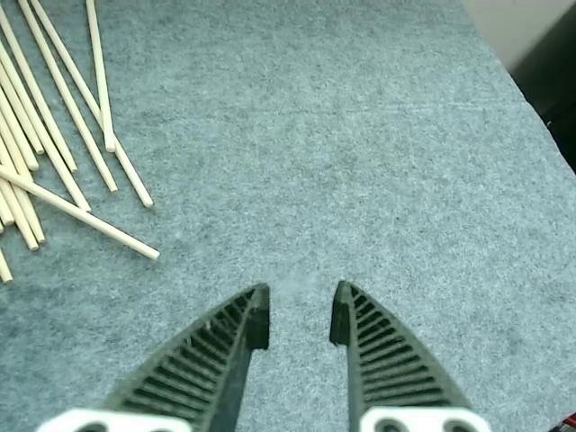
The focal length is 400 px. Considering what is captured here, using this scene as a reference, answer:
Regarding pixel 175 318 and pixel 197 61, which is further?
pixel 197 61

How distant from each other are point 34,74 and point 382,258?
0.290 m

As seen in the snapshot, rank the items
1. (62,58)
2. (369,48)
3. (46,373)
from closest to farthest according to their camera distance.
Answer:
(46,373) < (62,58) < (369,48)

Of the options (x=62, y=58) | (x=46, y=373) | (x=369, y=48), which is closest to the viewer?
(x=46, y=373)

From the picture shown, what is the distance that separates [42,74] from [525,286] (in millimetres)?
409

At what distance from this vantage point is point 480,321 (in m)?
0.307

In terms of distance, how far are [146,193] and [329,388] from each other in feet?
0.566

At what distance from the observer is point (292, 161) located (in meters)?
0.325

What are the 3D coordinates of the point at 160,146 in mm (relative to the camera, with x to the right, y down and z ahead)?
(-98, -51, 297)

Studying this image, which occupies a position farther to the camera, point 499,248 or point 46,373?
point 499,248

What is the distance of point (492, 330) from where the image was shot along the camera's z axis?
0.307 metres

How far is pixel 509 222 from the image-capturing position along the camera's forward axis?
363 millimetres

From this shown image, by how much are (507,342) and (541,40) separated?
93.9 cm

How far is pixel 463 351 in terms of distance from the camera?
0.957 ft

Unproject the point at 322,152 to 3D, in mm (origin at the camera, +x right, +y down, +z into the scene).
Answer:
(23, -53, 339)

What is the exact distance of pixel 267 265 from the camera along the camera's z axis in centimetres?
27.9

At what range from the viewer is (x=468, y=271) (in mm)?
326

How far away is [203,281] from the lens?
261mm

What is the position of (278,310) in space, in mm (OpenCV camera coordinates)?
(-11, 62, 266)

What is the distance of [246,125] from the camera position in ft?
1.077

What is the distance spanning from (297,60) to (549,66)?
964 millimetres

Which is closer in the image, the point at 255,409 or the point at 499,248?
the point at 255,409
